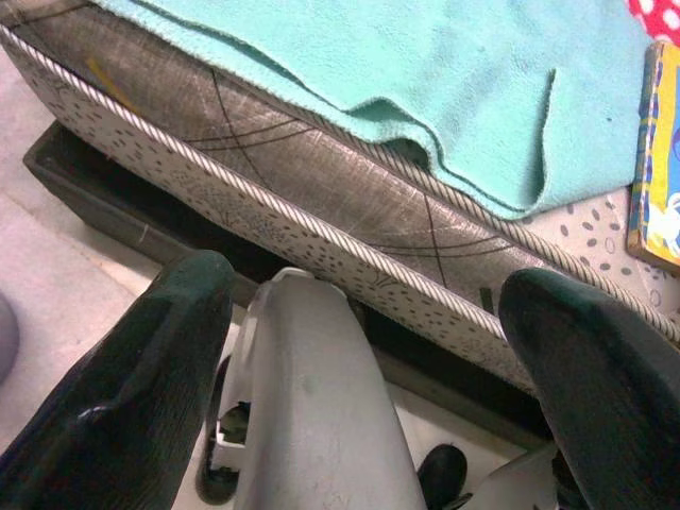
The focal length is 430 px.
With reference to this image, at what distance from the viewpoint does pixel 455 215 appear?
25.8 cm

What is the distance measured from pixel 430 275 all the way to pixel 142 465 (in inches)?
9.57

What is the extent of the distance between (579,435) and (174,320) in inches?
2.81

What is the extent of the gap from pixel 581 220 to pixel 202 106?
9.76 inches

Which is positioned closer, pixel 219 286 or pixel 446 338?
pixel 219 286

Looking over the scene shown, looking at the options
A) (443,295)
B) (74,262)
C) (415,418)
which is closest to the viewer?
(443,295)

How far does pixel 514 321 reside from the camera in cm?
9.7

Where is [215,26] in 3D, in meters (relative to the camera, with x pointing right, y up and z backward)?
(-0.069, 0.124, -0.228)

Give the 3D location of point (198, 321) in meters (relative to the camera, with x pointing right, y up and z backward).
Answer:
(-0.025, -0.011, -0.073)

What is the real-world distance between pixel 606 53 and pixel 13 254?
0.698 meters

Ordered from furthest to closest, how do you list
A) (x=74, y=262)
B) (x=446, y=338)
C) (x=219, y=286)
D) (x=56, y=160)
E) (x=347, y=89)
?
(x=74, y=262), (x=56, y=160), (x=446, y=338), (x=347, y=89), (x=219, y=286)

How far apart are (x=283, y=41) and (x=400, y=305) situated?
0.636ft

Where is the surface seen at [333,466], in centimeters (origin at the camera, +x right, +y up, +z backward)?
(-0.4, -7.7, -15.4)

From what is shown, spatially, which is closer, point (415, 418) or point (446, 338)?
point (446, 338)

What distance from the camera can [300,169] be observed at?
259 millimetres

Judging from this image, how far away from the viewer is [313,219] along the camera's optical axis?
28.3cm

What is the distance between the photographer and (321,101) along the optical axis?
236 mm

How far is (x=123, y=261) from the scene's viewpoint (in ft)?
1.935

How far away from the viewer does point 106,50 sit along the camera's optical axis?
23.7cm

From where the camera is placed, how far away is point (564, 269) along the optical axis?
0.264m

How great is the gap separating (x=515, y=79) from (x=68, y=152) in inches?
15.11

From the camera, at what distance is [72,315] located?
0.563 m

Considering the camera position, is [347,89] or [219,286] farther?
[347,89]
